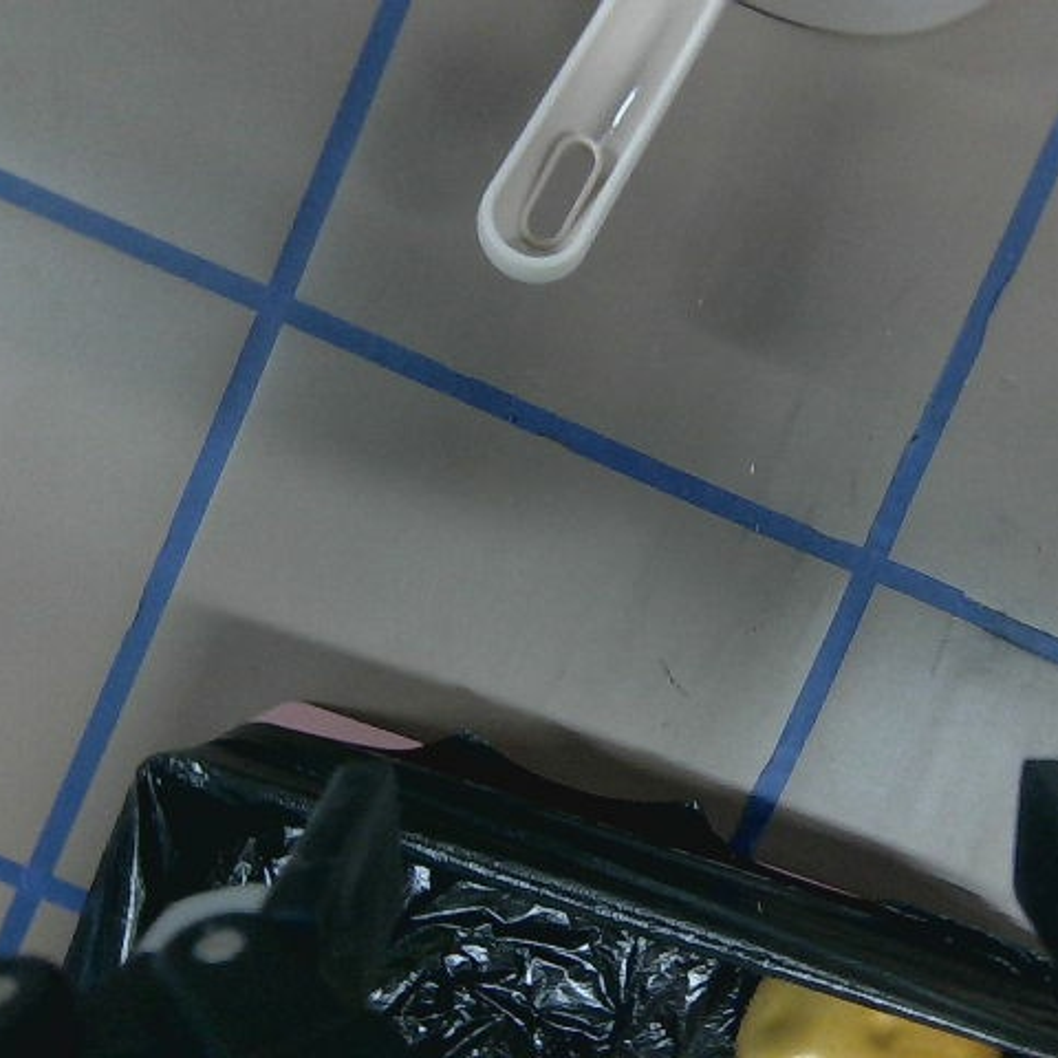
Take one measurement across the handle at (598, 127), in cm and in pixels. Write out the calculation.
Actual size ≈ 3.2 cm
Edge pixels: (545, 98), (641, 151)
Size in pixels = √((641 - 545)² + (151 - 98)²) = 110 px
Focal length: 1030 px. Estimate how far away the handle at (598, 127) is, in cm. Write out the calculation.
Distance = focal length · actual size / size in pixels = 1030 · 3.2 / 110 = 30.0 cm
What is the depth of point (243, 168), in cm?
36.9
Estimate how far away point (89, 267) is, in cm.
36.9
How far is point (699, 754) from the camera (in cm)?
39.7
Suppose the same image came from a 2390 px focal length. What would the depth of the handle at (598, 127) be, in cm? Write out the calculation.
Distance = focal length · actual size / size in pixels = 2390 · 3.2 / 110 = 69.5 cm
